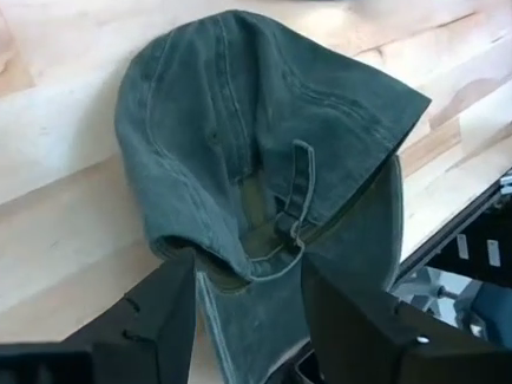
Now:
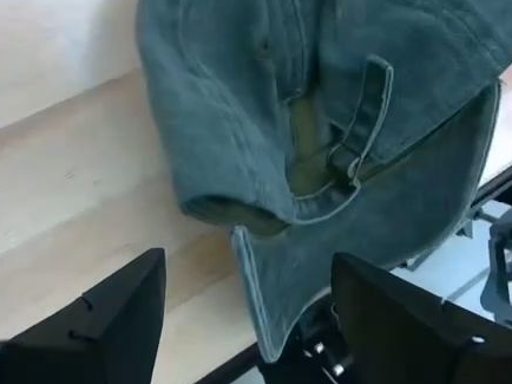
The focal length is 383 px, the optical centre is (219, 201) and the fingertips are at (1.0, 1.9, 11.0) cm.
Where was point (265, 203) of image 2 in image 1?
[219, 250]
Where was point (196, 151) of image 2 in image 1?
[160, 203]
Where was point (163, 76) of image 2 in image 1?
[135, 153]
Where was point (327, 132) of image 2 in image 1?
[273, 205]
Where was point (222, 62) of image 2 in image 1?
[180, 148]
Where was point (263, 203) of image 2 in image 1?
[217, 250]
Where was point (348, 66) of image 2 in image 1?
[281, 149]
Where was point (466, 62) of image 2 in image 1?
[365, 142]
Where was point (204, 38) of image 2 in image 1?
[166, 130]
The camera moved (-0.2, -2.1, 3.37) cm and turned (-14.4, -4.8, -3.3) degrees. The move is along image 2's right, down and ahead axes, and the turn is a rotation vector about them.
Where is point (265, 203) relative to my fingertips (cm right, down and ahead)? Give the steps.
Match in image 1: (219, 250)
Lens distortion: small
Without the rotation = (219, 250) rotated by (14.4, 4.8, 3.3) degrees = (251, 154)
Shift in y = 154 - 203 = -49 px
Pixels from centre = 154 - 201 = -47 px
Depth = (focal length * move down - pixels from centre * move ahead) / shift = (383 * (-2.1) - (-47) * 3.37) / (-49) = (-804.3 - (-158.39)) / (-49) = -645.91 / (-49) = 13.2 cm
Right of the camera = (x - centre x) * depth / focal length = (265 - 219) * 13.2 / 383 = 1.6 cm
Down from the camera = (y - centre y) * depth / focal length = (203 - 201) * 13.2 / 383 = 0.1 cm
Offset = (right, down, depth) - fingertips = (1.6, 0.1, 13.2) - (1.0, 1.9, 11.0) = (0.6, -1.8, 2.2) cm
Between the fingers? no
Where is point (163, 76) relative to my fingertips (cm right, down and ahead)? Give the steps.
Match in image 1: (135, 153)
Lens distortion: small, but the shift is too small to rely on once the turn is undone
Depth by eye ~ 12.3 cm
Right of the camera = (x - centre x) * depth / focal length = (163 - 219) * 12.3 / 383 = -1.8 cm
Down from the camera = (y - centre y) * depth / focal length = (76 - 201) * 12.3 / 383 = -4.0 cm
Offset = (right, down, depth) - fingertips = (-1.8, -4.0, 12.3) - (1.0, 1.9, 11.0) = (-2.8, -5.9, 1.3) cm
Between the fingers? no
